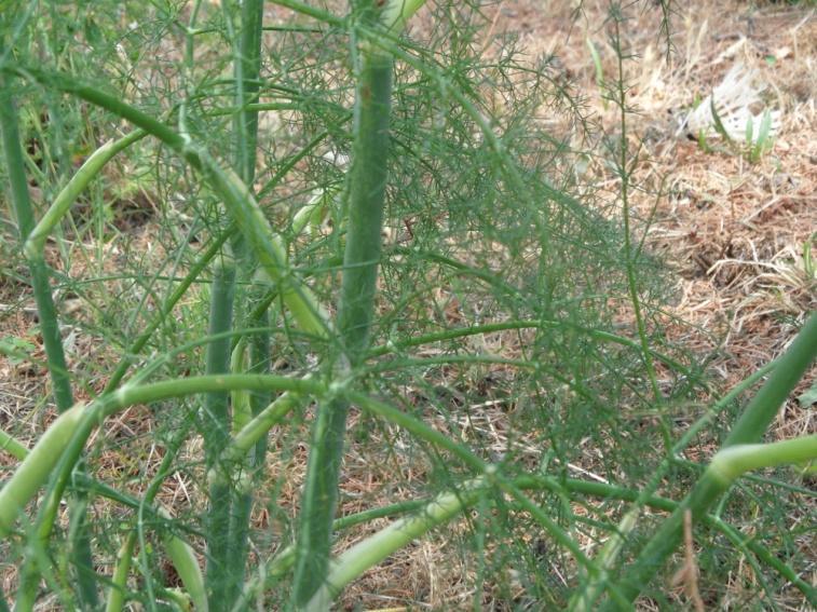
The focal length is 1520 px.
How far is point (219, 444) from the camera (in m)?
1.051
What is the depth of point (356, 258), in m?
0.982
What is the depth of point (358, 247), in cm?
98.0
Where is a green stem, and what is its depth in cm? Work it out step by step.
Pixel: (349, 317)
Endpoints: (301, 607), (383, 54)
Apparent span = sqrt((383 - 301)^2 + (607 - 54)^2) = 559 px
Real span: about 36.0 cm
Distance = focal length * real span / apparent span = 1520 * 36.0 / 559 = 97.9 cm
